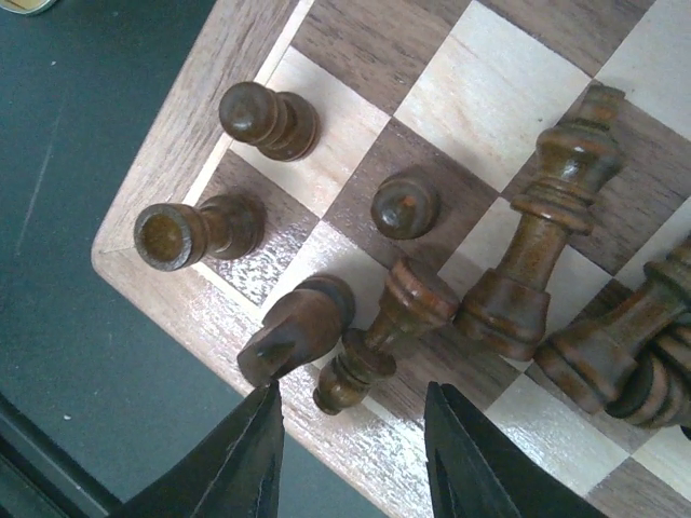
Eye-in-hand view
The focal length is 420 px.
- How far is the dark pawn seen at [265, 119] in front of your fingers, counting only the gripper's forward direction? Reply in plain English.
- Along the tool axis, the dark pawn seen at [265, 119] sits beyond the tool tip by 0.012m.
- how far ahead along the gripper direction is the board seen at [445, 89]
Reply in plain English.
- Looking down the gripper's axis, the fingertips are behind the board by 0.031m.
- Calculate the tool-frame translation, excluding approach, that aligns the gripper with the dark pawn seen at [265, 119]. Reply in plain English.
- You point straight at the dark pawn seen at [265, 119] after moving 0.017m to the left and 0.061m up.
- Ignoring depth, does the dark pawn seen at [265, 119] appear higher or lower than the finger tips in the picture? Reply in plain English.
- The dark pawn seen at [265, 119] is higher in the picture.
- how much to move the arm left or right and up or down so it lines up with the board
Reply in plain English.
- In the wrist camera view, aligning the jaws with the board takes a move of 0.020m to the right and 0.065m up.
